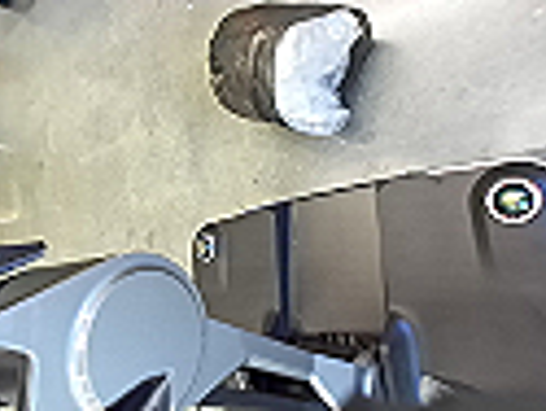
what depth is point 290,37 at Roughly 0.723 m.
Can you tell how far point 128,63 is from the camera? Close to 1.429 m.
For this photo, is point 10,295 or point 273,330 closer to the camera? Should be point 10,295.
Is point 290,59 located more distant from the camera compared to point 89,115? no
Let me know the depth of point 155,146. I'd estimate 1.336 m.
Length of the straight line joining point 290,37 and point 273,330? That's roughly 0.526 m.
